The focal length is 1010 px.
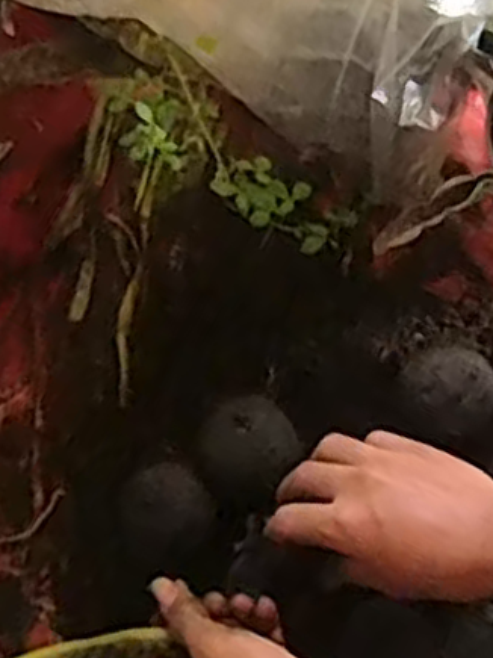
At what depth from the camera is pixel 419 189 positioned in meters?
0.63

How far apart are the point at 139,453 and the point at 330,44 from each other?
0.29 meters

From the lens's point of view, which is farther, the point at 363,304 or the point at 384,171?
the point at 363,304

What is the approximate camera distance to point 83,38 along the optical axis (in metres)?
0.65

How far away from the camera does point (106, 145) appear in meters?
0.72

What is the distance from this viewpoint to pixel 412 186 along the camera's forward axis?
62.7 cm

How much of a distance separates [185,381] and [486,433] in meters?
0.20

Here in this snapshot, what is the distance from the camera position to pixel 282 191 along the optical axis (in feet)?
2.09

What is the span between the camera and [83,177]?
2.370ft

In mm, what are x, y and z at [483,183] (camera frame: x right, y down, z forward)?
(137, -84, 575)

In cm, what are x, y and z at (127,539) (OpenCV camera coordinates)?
(-7.4, 13.1, 66.1)

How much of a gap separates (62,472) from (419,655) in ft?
0.82

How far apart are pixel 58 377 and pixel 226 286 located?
128 millimetres

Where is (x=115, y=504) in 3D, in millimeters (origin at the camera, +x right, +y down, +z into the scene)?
(-83, 111, 669)

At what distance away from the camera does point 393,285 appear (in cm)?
68.6

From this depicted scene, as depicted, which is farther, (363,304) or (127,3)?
(363,304)

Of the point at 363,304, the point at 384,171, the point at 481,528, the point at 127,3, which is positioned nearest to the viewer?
the point at 481,528

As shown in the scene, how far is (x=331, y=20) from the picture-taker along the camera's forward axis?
0.58 meters

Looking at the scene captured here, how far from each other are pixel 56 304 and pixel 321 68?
24.8cm

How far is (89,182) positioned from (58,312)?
0.10 m

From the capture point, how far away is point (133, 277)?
2.328 feet

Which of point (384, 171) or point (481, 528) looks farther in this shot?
point (384, 171)

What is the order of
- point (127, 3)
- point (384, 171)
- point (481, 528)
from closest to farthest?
point (481, 528), point (127, 3), point (384, 171)
